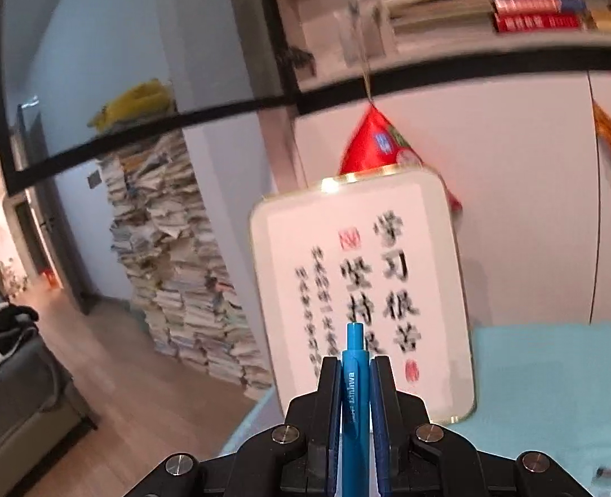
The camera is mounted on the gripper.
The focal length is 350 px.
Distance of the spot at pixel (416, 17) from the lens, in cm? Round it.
Its depth is about 48 cm.

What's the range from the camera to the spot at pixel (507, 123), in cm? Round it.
Maybe 42 cm.

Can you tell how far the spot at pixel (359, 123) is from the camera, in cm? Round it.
Roughly 55 cm.

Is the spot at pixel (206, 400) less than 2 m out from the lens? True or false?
true

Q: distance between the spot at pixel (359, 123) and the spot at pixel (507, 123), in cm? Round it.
About 24 cm, straight-line.

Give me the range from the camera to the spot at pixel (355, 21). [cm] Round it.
Close to 52 cm.

